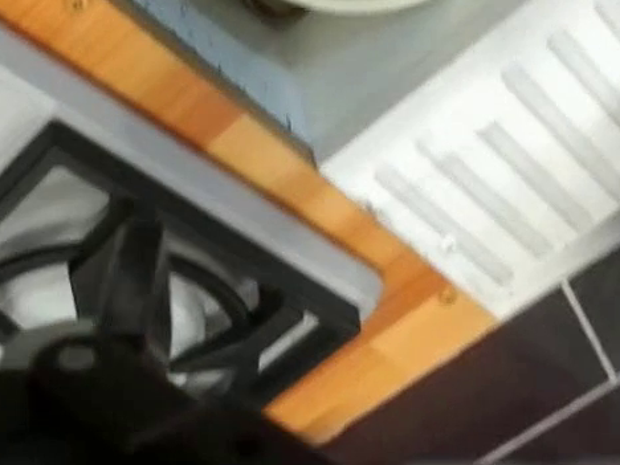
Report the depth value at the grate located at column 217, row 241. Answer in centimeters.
Somewhere near 31.3 centimeters.

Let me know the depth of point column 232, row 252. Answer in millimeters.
Close to 317 millimeters.

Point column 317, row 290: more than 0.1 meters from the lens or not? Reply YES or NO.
YES

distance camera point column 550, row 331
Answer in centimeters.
The depth is 38.6 centimeters.

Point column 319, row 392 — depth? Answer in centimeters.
It's 41.2 centimeters away.

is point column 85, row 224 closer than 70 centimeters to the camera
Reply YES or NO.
YES

